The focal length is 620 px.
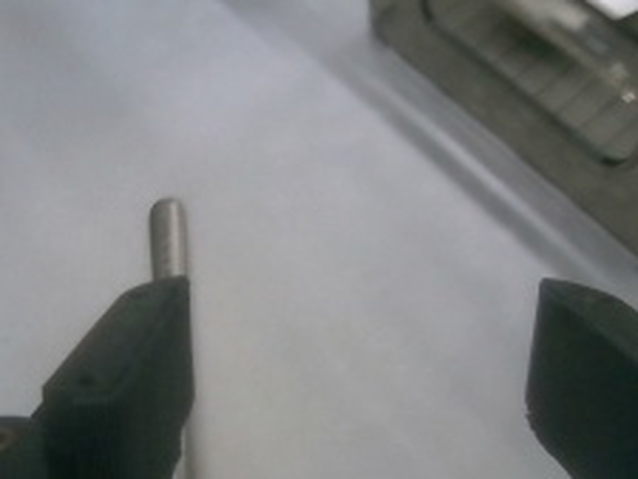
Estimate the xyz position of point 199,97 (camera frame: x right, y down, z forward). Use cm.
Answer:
(-4.7, -5.6, 24.9)

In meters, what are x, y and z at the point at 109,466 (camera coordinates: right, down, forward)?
(-0.023, 0.025, 0.066)

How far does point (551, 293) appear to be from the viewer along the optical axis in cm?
9.1

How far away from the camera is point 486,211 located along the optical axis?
21.5cm

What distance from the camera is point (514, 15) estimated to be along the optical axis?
17.2 cm

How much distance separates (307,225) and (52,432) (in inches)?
6.29

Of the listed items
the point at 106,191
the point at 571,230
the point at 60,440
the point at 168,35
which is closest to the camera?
the point at 60,440

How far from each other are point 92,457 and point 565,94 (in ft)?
0.52

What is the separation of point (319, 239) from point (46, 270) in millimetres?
102

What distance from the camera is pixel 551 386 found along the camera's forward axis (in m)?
0.09

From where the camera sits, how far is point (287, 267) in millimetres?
215

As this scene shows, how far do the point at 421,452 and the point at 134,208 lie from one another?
0.443ft

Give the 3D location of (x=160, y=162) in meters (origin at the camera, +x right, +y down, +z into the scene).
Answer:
(-0.061, -0.029, 0.239)

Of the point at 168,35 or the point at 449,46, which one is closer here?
the point at 449,46

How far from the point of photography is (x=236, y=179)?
23.2cm

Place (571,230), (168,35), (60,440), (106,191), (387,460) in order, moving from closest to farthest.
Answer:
(60,440), (387,460), (571,230), (106,191), (168,35)

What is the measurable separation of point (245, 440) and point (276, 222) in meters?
0.08

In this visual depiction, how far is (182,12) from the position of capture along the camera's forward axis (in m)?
0.27

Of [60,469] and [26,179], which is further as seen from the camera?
[26,179]

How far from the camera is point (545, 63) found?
17.5 centimetres

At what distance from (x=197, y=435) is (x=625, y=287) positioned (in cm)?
14.6

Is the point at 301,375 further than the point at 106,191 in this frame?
No

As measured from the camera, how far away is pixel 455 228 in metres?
0.21
